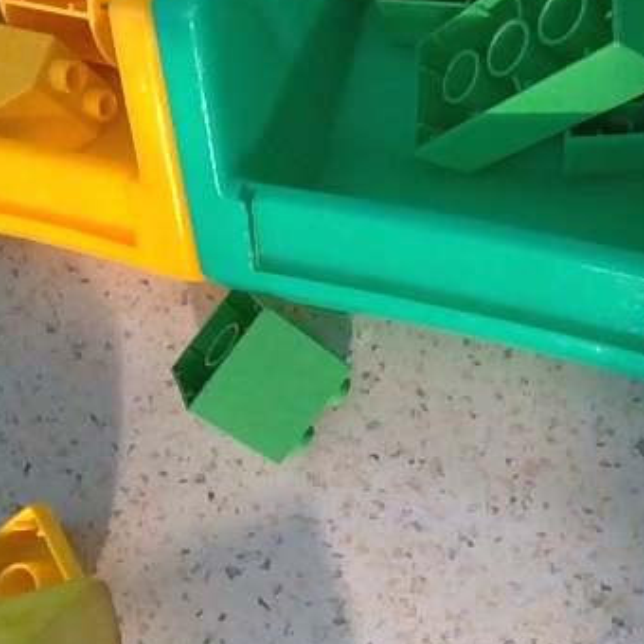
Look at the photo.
(1) The green rectangular plastic bin seen at (442, 250) stays where it is. Does the small green plastic brick seen at (260, 377) need to be moved left or right to reach it?
Solution: right
(2) Is the small green plastic brick seen at (260, 377) down or up from the green rectangular plastic bin seen at (442, 250), going by the image?
Solution: down
